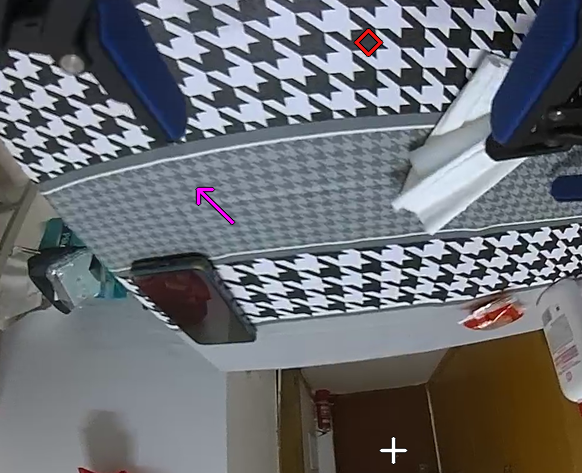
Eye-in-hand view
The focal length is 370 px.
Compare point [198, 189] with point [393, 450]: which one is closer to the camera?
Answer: point [198, 189]
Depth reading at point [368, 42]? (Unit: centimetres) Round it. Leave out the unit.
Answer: 16
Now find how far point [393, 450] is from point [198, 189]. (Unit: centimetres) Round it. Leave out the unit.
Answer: 378
